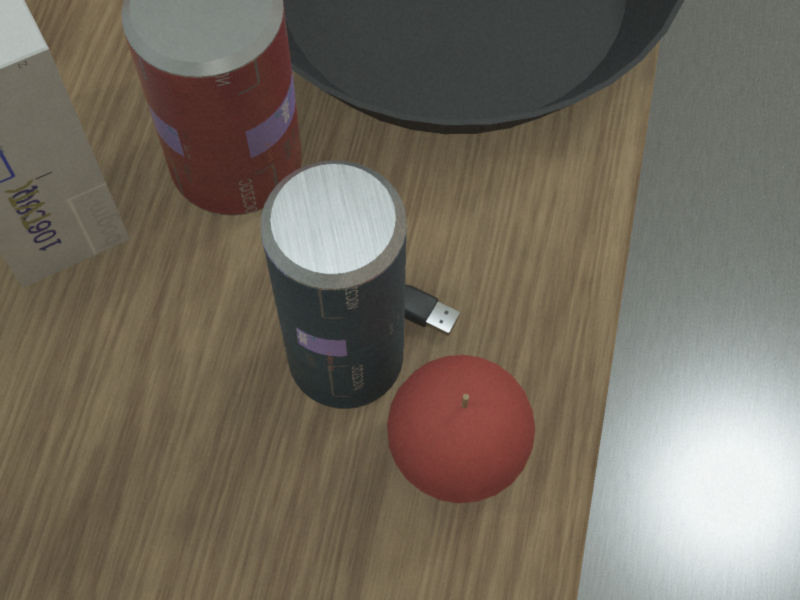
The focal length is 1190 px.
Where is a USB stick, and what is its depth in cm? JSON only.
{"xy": [429, 311], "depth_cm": 55.2}
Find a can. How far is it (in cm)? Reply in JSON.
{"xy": [218, 96], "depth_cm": 48.8}
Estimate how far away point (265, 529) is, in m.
0.517
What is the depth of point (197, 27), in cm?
48.0
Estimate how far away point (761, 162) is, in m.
1.683
